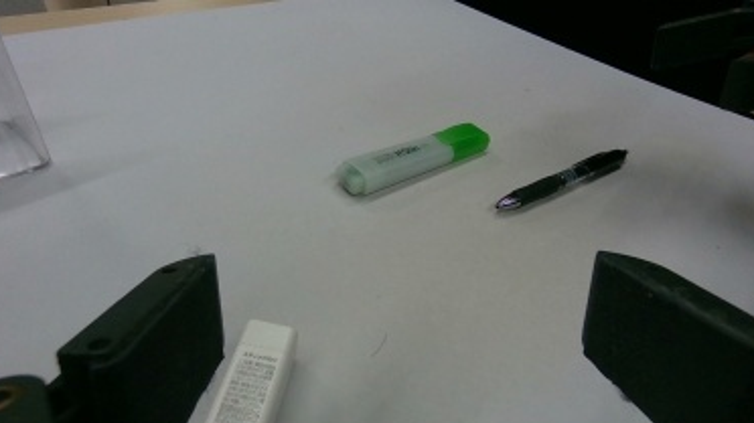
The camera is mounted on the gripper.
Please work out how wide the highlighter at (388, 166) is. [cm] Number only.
2.1
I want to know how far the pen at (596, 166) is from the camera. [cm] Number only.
31.1
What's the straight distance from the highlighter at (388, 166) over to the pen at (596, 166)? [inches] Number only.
6.2
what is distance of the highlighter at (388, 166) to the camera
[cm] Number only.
26.3
